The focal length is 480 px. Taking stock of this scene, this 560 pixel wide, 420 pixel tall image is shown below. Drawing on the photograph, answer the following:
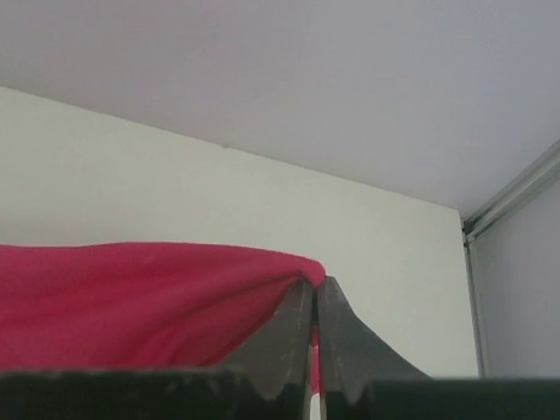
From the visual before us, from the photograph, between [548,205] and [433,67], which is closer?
[433,67]

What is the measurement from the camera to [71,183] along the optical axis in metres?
0.62

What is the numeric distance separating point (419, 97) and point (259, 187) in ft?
0.83

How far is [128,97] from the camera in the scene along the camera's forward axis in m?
0.66

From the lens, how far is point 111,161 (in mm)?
651

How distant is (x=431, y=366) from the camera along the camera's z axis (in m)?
0.62

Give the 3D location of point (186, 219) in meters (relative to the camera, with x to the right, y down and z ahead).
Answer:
(-0.122, 0.013, 0.636)

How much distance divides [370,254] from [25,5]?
0.53 m

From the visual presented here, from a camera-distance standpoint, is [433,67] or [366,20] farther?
[433,67]

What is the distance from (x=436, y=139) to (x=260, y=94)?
9.98 inches

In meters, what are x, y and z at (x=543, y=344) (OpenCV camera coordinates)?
(0.350, 0.179, 0.595)

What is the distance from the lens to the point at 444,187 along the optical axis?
0.75 meters

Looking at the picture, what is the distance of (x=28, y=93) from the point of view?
2.199 feet

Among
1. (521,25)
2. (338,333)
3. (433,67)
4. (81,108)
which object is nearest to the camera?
(338,333)

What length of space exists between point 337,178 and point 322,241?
0.393ft

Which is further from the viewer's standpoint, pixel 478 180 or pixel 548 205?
pixel 478 180

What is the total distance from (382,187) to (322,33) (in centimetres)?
29.6

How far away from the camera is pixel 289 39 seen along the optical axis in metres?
0.56

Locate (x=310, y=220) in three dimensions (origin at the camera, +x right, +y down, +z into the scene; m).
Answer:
(0.045, 0.016, 0.692)

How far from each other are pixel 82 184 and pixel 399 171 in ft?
1.47

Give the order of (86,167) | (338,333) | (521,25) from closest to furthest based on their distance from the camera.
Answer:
(338,333) → (521,25) → (86,167)

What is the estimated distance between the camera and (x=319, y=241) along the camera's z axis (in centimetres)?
67.7

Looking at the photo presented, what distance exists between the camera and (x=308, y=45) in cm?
56.0
